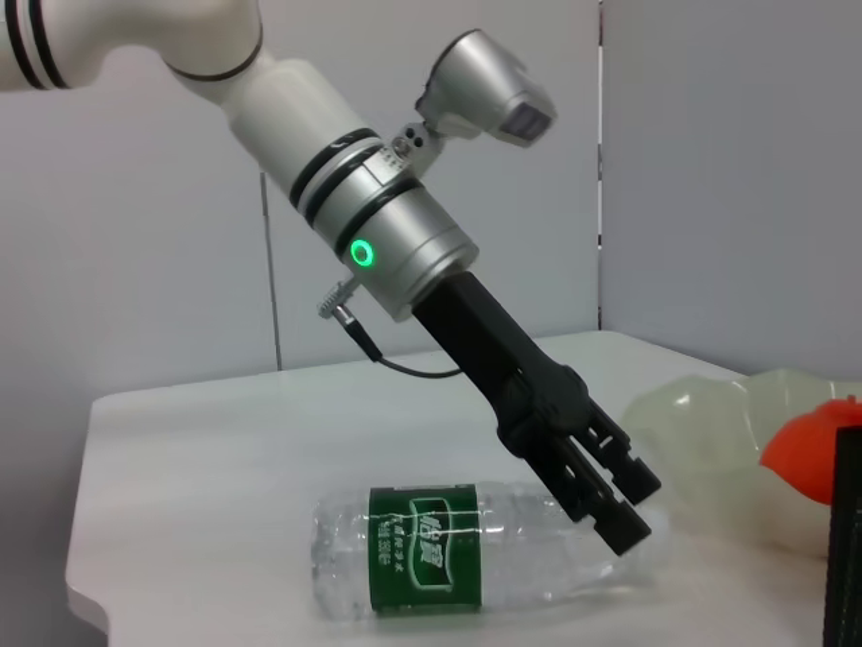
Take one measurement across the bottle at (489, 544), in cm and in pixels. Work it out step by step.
Physical span: about 6.2 cm
Endpoints: (486, 483), (494, 609)
Apparent span = sqrt((494 - 486)^2 + (609 - 483)^2) = 126 px
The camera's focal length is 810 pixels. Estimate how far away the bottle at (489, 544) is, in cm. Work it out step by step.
Distance = focal length * physical span / apparent span = 810 * 6.2 / 126 = 39.9 cm
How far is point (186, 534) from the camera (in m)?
0.51
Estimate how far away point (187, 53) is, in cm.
41.1
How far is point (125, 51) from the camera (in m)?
0.80
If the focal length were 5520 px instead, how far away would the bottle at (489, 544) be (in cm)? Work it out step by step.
Distance = focal length * physical span / apparent span = 5520 * 6.2 / 126 = 271.6 cm
